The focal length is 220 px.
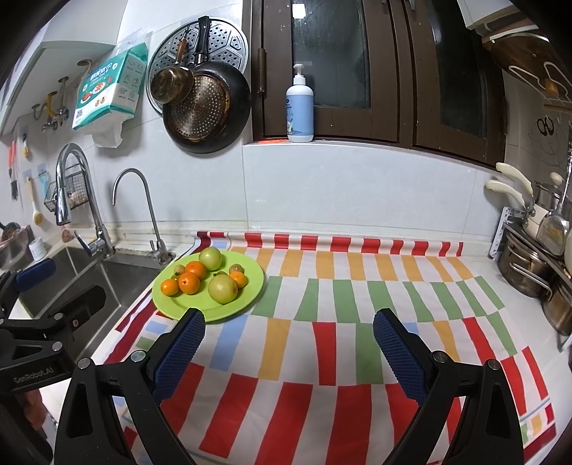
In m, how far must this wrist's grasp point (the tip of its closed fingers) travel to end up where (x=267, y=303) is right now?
0.26

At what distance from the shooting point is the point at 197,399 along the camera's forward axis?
207 mm

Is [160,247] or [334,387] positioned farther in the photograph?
[160,247]

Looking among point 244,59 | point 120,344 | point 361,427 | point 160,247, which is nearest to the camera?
point 361,427

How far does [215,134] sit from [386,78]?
43.8cm

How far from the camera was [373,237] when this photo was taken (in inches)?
19.66

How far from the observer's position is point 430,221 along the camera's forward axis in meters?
0.48

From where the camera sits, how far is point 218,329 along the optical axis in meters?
0.32

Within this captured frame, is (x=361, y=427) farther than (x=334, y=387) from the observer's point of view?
No

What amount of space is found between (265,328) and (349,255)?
278 millimetres

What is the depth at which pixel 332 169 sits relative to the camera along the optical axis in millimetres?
460

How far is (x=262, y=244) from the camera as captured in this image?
54.7cm

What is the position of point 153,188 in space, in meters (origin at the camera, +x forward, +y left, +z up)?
(0.533, 0.392, 0.166)

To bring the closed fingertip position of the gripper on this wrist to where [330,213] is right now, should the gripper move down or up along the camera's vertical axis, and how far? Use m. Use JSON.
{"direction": "up", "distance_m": 0.113}

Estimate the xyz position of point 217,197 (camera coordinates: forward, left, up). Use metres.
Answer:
(0.527, 0.181, 0.122)

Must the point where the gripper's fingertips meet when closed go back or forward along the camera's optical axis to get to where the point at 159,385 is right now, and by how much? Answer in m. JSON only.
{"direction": "back", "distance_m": 0.071}

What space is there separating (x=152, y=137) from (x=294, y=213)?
17.46 inches

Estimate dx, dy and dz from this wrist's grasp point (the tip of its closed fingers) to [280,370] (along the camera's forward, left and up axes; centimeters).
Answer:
(12.7, 1.2, -12.5)

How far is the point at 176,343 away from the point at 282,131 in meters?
0.53

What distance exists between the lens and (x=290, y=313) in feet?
1.16

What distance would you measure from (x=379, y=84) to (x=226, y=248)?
22.69 inches

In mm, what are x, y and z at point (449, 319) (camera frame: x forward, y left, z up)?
(303, -287, -132)

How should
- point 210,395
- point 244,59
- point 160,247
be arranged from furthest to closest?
point 160,247 > point 244,59 > point 210,395

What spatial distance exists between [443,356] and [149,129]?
68.8 cm

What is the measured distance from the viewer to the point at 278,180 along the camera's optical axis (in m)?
0.49

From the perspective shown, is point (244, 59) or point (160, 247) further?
point (160, 247)

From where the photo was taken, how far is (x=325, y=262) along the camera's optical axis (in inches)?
19.14
